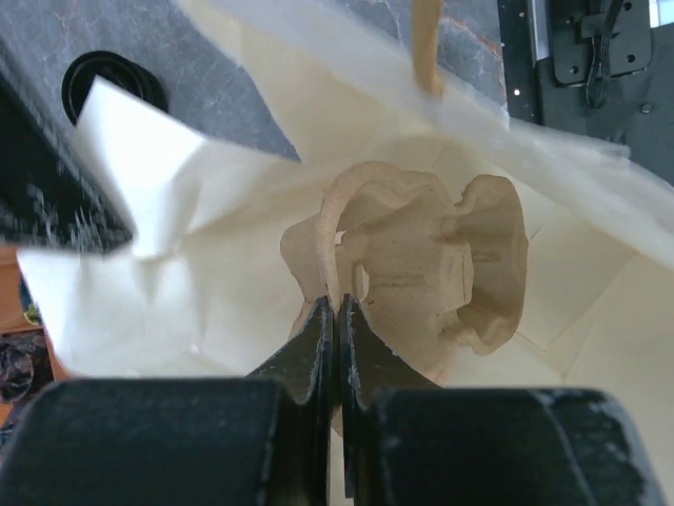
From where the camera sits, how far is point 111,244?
0.460 feet

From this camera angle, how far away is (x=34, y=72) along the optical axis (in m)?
0.512

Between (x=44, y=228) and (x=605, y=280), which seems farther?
(x=605, y=280)

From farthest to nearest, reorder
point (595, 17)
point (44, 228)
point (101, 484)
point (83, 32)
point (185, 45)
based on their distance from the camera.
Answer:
point (83, 32) → point (185, 45) → point (595, 17) → point (44, 228) → point (101, 484)

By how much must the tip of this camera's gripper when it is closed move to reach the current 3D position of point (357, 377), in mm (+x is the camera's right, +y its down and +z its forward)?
(4, 5, -71)

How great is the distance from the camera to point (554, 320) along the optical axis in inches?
13.52

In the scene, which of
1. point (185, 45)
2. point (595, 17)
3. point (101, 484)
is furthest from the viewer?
point (185, 45)

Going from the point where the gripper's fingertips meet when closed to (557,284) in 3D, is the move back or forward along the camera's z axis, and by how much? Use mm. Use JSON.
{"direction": "forward", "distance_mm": 193}

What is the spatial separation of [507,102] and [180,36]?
350mm

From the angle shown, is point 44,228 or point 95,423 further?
point 44,228

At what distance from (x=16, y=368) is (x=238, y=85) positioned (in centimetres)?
41.8

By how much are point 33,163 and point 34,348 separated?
0.480m

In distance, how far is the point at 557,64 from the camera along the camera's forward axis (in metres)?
0.343

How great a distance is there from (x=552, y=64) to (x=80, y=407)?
1.352ft

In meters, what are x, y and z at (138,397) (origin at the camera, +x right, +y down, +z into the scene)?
(-0.017, 0.012, 0.034)

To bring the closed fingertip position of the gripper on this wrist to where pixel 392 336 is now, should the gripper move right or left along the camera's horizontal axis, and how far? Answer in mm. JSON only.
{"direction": "right", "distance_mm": 24}

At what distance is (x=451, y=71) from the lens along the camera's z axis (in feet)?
1.227

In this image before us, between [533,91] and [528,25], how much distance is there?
0.183 feet

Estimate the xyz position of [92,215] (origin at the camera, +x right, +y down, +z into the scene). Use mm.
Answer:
(-81, -13, 132)

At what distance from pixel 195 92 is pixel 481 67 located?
298 mm

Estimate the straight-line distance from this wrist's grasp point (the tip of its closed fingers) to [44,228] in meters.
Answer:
0.096

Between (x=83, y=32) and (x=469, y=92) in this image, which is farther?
(x=83, y=32)

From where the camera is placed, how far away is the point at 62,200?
125 mm

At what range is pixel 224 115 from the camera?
17.45 inches

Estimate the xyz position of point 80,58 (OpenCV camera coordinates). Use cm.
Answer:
(-26.6, -19.8, 41.3)

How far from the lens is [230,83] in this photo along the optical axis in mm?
437

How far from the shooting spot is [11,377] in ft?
1.580
